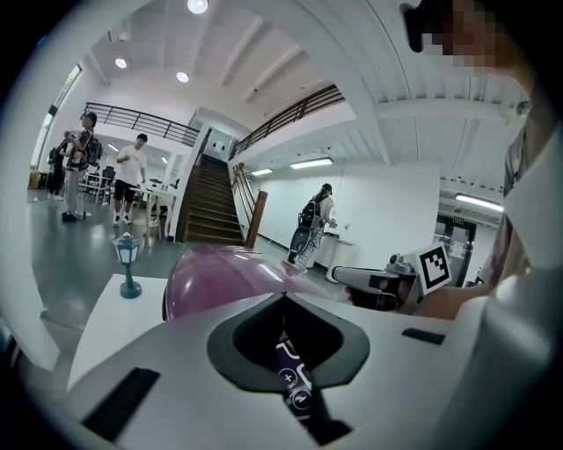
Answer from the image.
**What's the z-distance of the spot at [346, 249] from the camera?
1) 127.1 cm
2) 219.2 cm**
2)

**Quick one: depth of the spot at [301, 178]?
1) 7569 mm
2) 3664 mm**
2)

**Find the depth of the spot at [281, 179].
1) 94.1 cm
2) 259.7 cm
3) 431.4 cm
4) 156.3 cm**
3)

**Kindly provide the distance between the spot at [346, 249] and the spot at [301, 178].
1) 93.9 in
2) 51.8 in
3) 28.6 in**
1)

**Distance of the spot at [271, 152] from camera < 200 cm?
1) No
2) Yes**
1)

